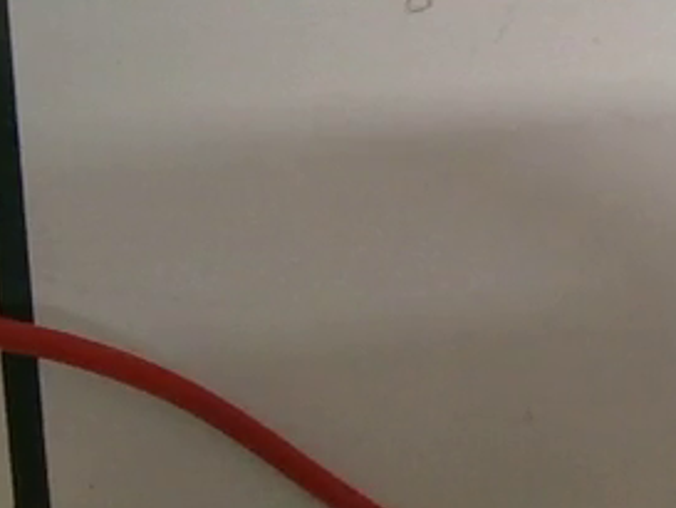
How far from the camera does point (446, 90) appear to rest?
4.57 inches

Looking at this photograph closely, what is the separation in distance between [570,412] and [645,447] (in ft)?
0.03

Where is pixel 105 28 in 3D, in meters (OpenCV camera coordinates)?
(-0.026, -0.026, 0.117)

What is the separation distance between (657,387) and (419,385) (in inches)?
1.15

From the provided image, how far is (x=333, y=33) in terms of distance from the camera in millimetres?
116

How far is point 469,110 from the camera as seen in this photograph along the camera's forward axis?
116mm

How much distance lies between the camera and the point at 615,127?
11.6 cm

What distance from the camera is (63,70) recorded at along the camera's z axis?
0.383ft

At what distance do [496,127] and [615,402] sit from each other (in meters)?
0.04

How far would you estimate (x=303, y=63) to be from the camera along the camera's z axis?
0.382ft

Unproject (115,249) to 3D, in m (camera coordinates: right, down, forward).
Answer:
(-0.025, -0.001, 0.117)

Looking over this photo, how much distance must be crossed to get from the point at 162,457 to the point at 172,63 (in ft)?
0.15

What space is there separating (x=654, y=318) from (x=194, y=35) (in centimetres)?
6.4

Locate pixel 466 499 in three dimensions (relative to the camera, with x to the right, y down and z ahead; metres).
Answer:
(0.015, 0.029, 0.116)

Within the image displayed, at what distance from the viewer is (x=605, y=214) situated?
0.12 m

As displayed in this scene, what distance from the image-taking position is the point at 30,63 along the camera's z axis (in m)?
0.12

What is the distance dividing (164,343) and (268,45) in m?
0.04

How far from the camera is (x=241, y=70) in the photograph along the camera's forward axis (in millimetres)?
116
